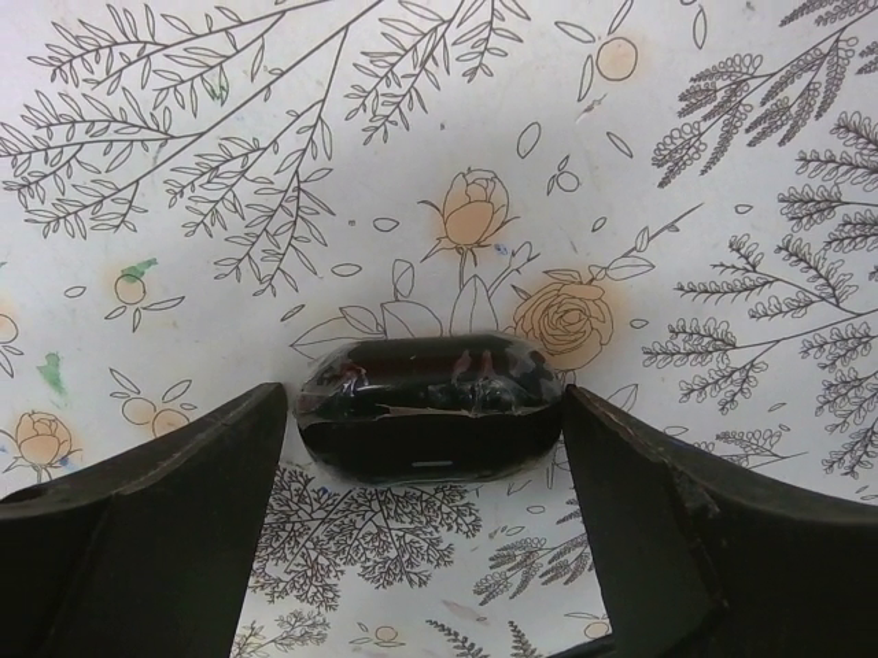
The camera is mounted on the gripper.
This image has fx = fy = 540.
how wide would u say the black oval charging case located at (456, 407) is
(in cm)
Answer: About 3.6 cm.
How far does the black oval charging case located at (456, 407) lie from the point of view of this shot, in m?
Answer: About 0.130 m.
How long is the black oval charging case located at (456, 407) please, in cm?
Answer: About 6.6 cm.
